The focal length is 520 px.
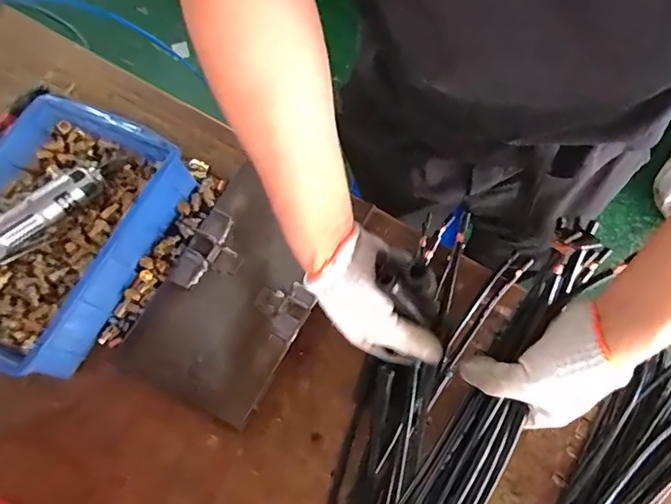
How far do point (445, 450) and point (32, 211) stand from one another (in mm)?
514

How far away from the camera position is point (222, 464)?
58.4 cm

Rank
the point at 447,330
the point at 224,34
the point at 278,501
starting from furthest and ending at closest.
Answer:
the point at 278,501 → the point at 447,330 → the point at 224,34

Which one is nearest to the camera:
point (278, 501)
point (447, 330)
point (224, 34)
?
point (224, 34)

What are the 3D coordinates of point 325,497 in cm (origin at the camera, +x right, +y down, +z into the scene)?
(-0.7, 25.8, 55.3)

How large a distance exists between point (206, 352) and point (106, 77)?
1.548 ft

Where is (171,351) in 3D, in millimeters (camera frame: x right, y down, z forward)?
(-179, 112, 626)

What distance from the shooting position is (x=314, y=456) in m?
0.573

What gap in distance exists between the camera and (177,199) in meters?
0.677

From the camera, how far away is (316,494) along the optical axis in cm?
55.6

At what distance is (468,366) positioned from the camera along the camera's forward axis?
0.437 metres

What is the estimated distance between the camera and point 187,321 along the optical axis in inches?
25.03

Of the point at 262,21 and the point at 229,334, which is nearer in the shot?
the point at 262,21

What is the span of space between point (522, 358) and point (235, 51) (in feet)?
1.053

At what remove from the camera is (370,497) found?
53.2 cm

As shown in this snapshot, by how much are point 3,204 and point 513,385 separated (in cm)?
61.7

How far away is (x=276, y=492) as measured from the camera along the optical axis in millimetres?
565

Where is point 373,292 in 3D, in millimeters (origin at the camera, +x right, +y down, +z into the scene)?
(36, 35, 453)

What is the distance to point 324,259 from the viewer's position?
0.449 meters

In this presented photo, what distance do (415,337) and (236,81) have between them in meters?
0.251

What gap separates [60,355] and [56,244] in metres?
0.140

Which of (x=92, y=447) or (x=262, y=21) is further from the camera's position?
(x=92, y=447)

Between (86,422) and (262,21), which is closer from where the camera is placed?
(262,21)
